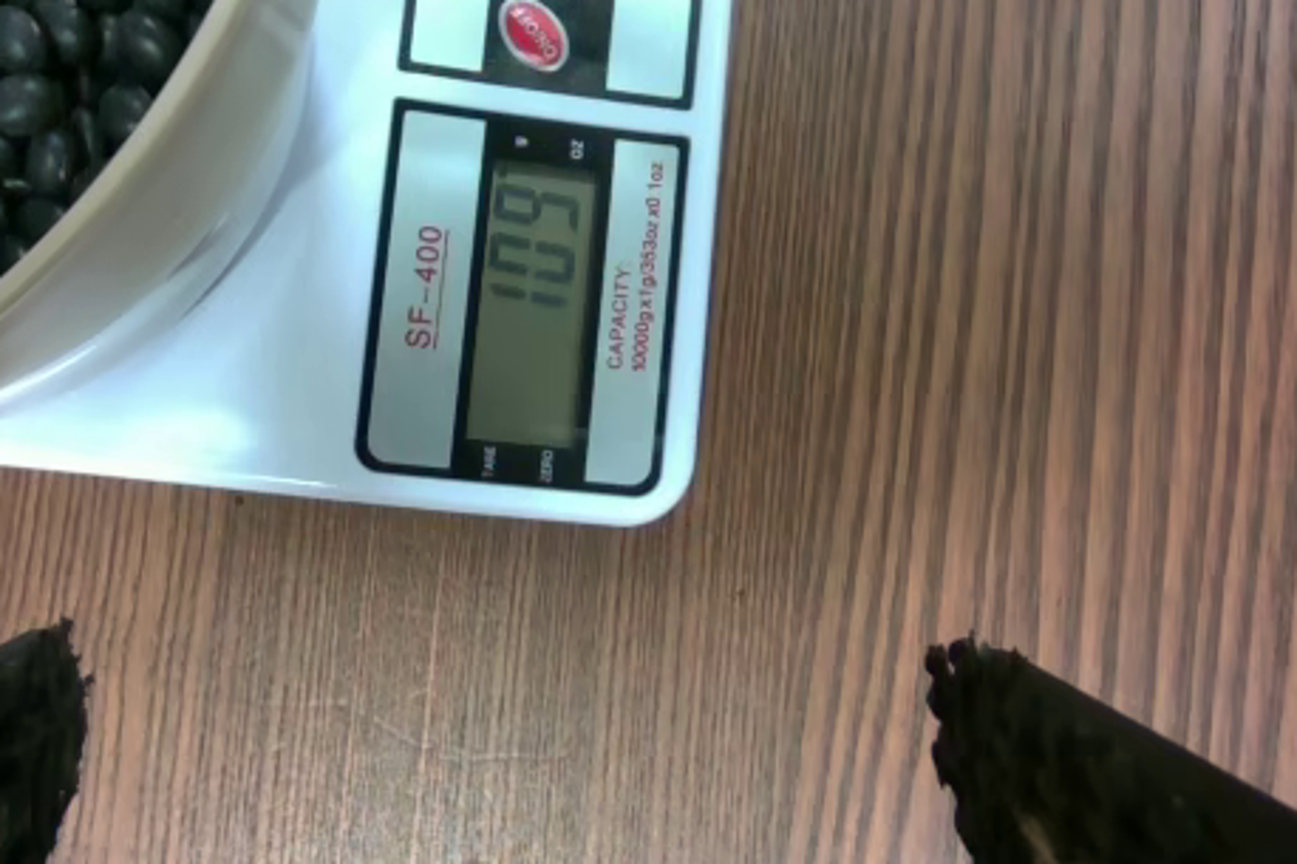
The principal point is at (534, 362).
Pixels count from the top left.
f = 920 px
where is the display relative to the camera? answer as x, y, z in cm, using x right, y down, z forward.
0.1, -3.0, 16.8
